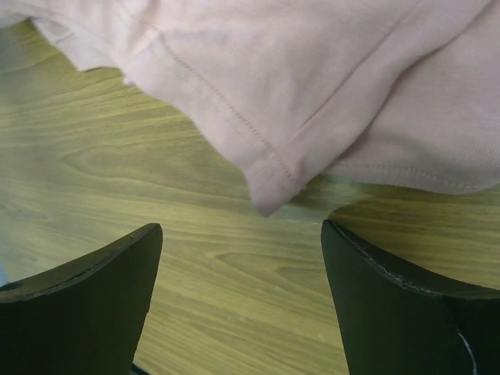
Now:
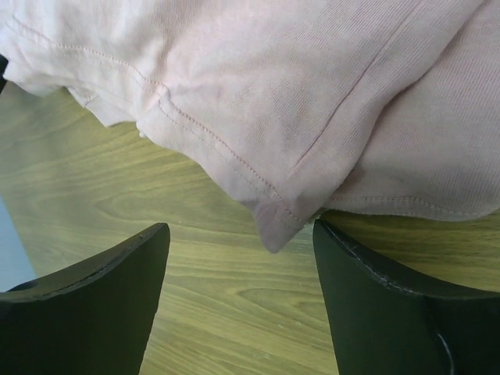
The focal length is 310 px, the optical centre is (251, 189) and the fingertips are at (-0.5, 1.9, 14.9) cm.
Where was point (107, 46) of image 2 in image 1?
out of view
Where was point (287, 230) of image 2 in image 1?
[283, 193]
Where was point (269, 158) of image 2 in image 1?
[273, 117]
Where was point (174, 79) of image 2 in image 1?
[169, 21]
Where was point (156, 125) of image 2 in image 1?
[147, 71]
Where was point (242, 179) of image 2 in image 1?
[239, 137]
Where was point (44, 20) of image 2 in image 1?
out of view
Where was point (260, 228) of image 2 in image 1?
[253, 191]
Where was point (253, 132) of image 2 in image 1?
[258, 87]
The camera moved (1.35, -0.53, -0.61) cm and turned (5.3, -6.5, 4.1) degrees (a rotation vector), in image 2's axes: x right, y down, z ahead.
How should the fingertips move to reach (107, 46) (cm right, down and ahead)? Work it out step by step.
Match in image 1: out of view, so can't triangulate
Estimated depth ≈ 17.1 cm
Right of the camera ≈ -8.1 cm
Down from the camera ≈ -8.0 cm
Offset = (right, down, depth) − fingertips = (-8.1, -8.0, 17.1) − (-0.5, 1.9, 14.9) = (-7.6, -9.9, 2.2) cm
Is that point where the fingertips would close? no
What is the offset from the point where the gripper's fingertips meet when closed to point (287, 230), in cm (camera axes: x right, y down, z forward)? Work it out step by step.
Match in image 1: (283, 193)
Lens distortion: small
With the camera's turn undone = (283, 193) rotated by (-5.3, 6.5, -4.1) degrees = (321, 219)
Parallax in x = 321 − 287 = 34 px
Pixels from centre = 321 − 251 = 70 px
Depth = (focal length × move right − pixels from centre × move ahead) ÷ parallax = (310 × 1.35 − 70 × (-0.61)) ÷ 34 = (418.5 − (-42.7)) ÷ 34 = 461.2 ÷ 34 = 13.6 cm
Right of the camera = (x − centre x) × depth ÷ focal length = (287 − 251) × 13.6 ÷ 310 = 1.6 cm
Down from the camera = (y − centre y) × depth ÷ focal length = (230 − 189) × 13.6 ÷ 310 = 1.8 cm
Offset = (right, down, depth) − fingertips = (1.6, 1.8, 13.6) − (-0.5, 1.9, 14.9) = (2.1, -0.1, -1.3) cm
Is that point where the fingertips would close? maybe
